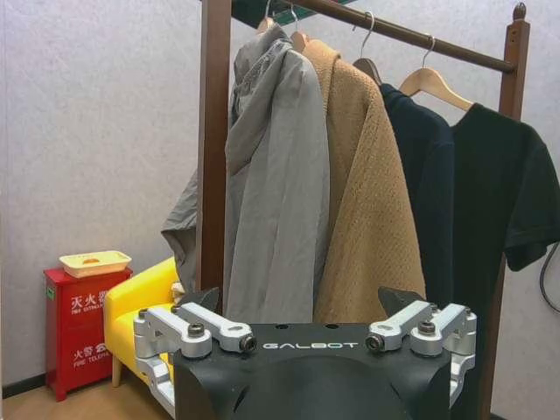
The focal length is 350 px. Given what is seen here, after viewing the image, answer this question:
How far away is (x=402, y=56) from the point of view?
188.0 centimetres

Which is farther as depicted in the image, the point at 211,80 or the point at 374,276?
the point at 211,80

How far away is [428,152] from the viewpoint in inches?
18.42

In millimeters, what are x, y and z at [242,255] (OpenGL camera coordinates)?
(-53, -57, -472)

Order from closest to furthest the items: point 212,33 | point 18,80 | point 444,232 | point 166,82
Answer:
point 444,232, point 212,33, point 18,80, point 166,82

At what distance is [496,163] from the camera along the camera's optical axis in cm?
61.5

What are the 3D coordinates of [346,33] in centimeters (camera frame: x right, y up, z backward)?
(39.7, 111.2, -211.4)

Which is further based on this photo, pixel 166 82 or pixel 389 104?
pixel 166 82

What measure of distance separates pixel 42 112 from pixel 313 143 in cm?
176.9

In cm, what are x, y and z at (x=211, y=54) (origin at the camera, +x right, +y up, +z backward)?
(-10.5, 23.8, -51.2)

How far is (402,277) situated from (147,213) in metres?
1.915

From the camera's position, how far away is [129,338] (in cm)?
154.1

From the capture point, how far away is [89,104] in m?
1.766

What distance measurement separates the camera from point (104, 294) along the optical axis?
1725 mm

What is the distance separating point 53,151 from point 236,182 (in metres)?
1.579

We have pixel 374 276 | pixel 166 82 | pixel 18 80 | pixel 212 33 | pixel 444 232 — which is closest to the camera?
pixel 374 276

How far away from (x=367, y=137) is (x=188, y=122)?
78.39 inches

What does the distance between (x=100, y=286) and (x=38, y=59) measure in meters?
1.107

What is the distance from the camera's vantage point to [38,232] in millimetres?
1657

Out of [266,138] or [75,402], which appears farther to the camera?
[75,402]

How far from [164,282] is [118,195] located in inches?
21.67

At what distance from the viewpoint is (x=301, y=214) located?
348 mm

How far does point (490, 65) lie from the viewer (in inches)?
31.39
